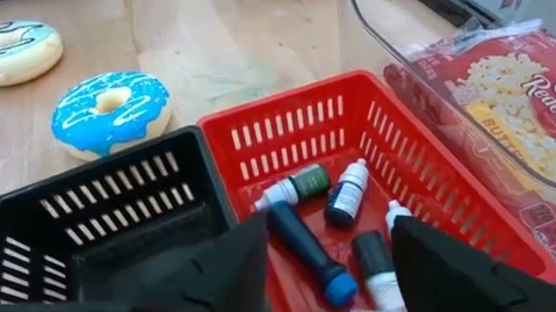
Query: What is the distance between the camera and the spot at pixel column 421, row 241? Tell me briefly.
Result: 3.3 inches, roughly.
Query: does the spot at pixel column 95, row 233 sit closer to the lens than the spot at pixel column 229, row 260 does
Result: no
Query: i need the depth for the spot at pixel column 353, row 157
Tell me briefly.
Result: I'd say 10.1 inches.
